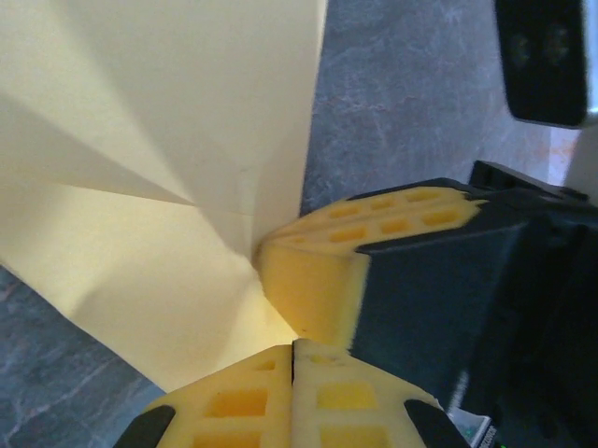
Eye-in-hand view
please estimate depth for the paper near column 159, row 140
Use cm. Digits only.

8.9

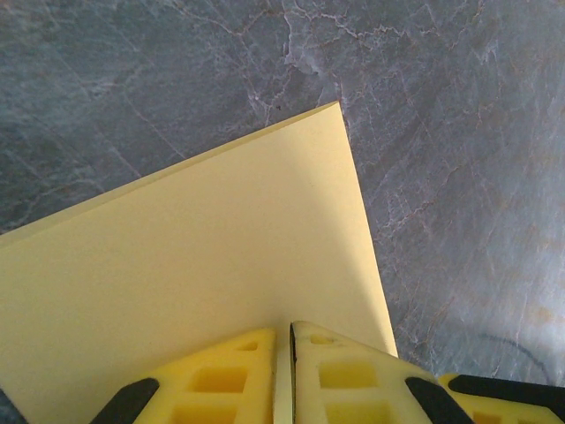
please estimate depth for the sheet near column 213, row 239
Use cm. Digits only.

8.2

